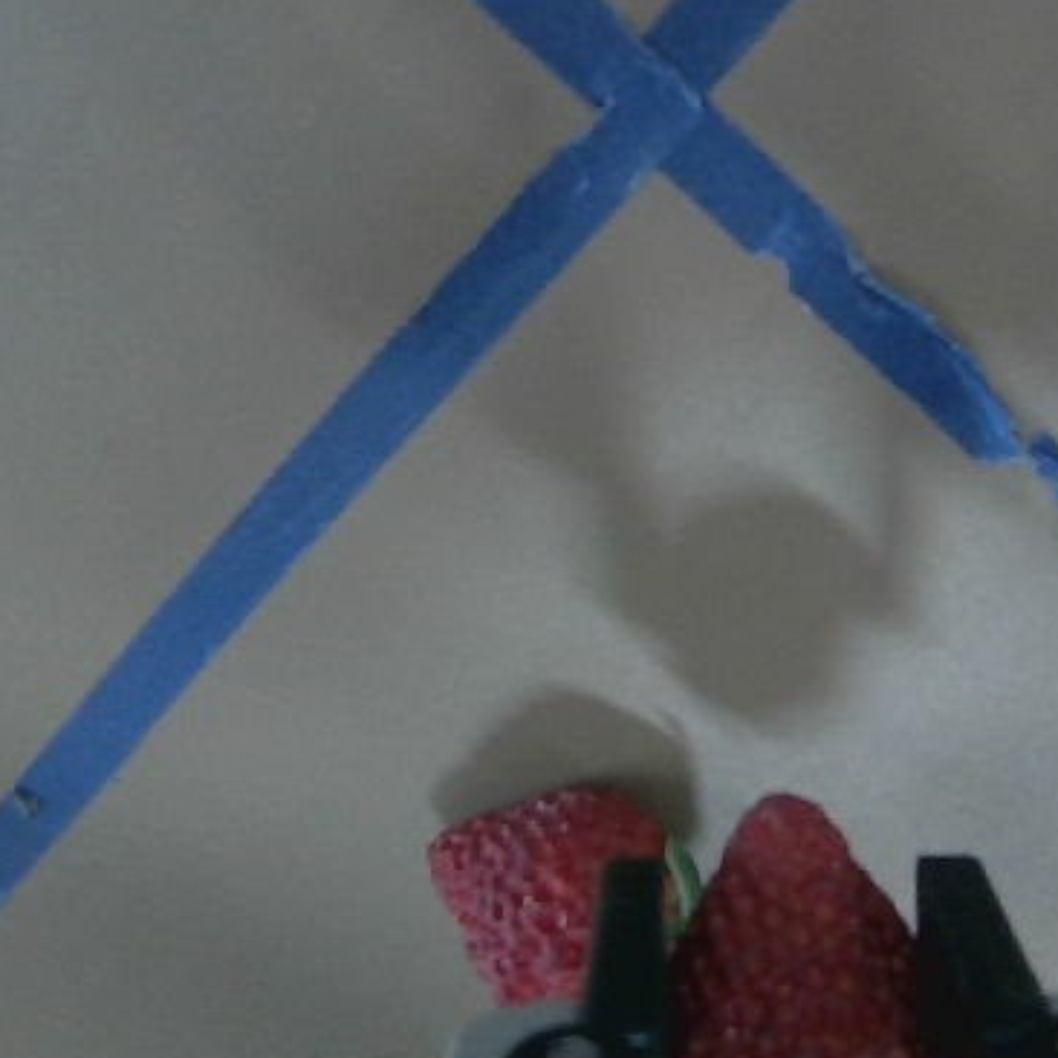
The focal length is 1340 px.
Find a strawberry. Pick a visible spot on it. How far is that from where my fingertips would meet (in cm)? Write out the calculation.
Where the fingertips would meet: pixel (791, 941), depth ≈ 16.0 cm
Strawberry: pixel (515, 871), depth ≈ 17.6 cm
Forward = object depth - fingertip depth = 17.6 - 16.0 = 1.6 cm
Right of the fingertips ≈ -3.5 cm
Down from the fingertips ≈ -0.3 cm
Total distance = √(forward² + right² + down²) = √(1.6² + (-3.5)² + (-0.3)²) = 3.9 cm
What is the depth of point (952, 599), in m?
0.179
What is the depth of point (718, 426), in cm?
17.0
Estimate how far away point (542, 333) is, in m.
0.167
